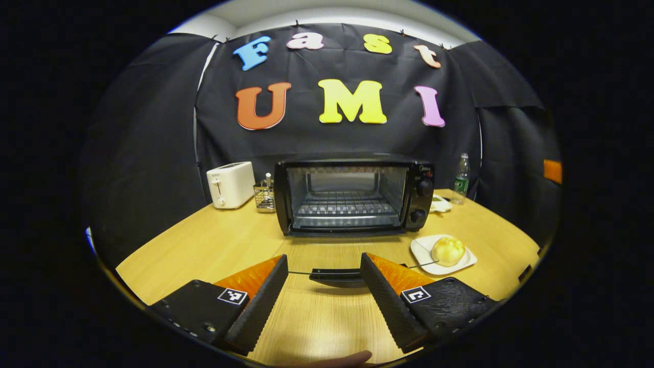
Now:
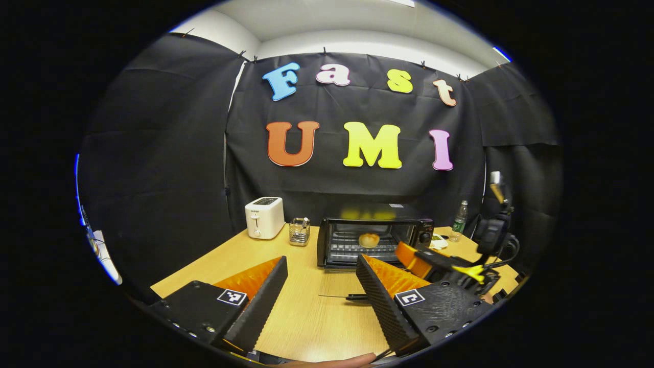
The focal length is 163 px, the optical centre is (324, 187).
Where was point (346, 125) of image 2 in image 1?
[321, 83]
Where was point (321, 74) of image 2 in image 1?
[293, 42]
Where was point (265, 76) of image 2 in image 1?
[236, 51]
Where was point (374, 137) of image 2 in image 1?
[352, 92]
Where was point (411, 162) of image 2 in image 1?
[397, 116]
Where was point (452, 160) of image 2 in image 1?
[444, 116]
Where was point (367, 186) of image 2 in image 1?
[349, 143]
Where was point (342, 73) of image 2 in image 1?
[314, 39]
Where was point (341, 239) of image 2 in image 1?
[317, 202]
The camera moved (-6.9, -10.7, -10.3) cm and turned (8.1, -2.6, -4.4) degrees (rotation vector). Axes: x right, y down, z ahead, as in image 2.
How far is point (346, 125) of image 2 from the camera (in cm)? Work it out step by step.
Match in image 1: (321, 83)
Lens distortion: too large to triangulate
Depth by eye ≈ 86.2 cm
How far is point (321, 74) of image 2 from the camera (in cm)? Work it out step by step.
Match in image 1: (293, 42)
Lens distortion: too large to triangulate
Depth by eye ≈ 82.8 cm
